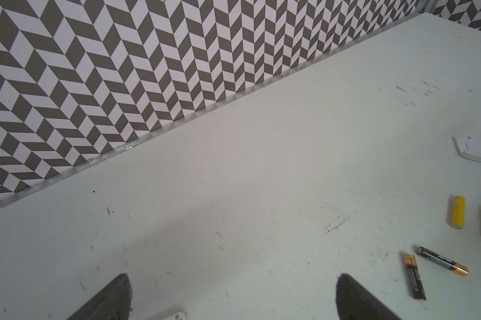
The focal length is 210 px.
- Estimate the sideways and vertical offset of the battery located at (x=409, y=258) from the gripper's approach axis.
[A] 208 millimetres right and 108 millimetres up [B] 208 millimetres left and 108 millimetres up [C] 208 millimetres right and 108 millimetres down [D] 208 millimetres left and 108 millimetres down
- C
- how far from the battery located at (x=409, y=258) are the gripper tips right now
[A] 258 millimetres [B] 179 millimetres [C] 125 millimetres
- A
